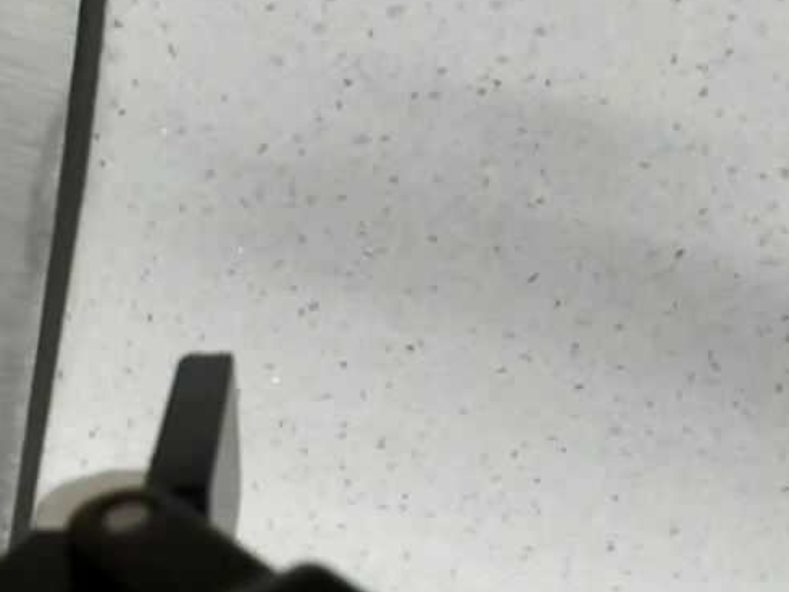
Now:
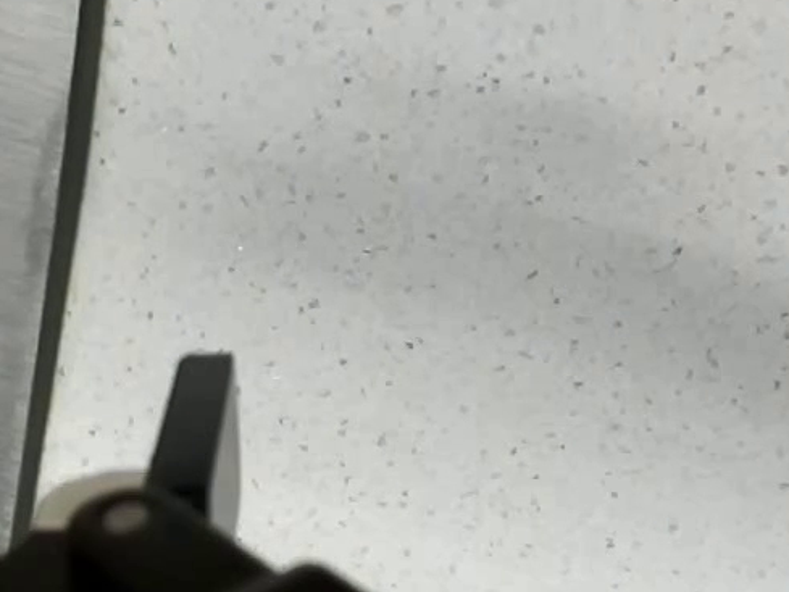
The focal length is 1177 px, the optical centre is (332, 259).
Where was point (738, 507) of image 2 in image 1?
[739, 510]
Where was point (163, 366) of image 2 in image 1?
[163, 368]
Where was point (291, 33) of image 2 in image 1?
[291, 34]
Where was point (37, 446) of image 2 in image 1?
[37, 447]
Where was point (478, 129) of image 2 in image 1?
[479, 132]
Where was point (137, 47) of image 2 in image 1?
[137, 49]
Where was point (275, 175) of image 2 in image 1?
[275, 177]
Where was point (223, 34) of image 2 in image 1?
[223, 36]
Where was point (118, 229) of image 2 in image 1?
[118, 231]
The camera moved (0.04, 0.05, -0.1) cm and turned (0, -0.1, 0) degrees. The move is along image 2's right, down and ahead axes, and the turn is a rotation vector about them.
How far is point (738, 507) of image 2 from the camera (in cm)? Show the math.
In image 1: (739, 510)
Lens distortion: small
Corrected for the turn = (739, 510) rotated by (0, 0.1, 0) degrees = (741, 510)
Disparity in x = 741 − 738 = 3 px, too small to triangulate
Estimated depth ≈ 36.1 cm
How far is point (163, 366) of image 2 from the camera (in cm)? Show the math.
In image 1: (163, 368)
Lens distortion: small
Corrected for the turn = (163, 368) rotated by (0, 0.1, 0) degrees = (165, 368)
Disparity in x = 165 − 163 = 2 px, too small to triangulate
Estimated depth ≈ 36.9 cm
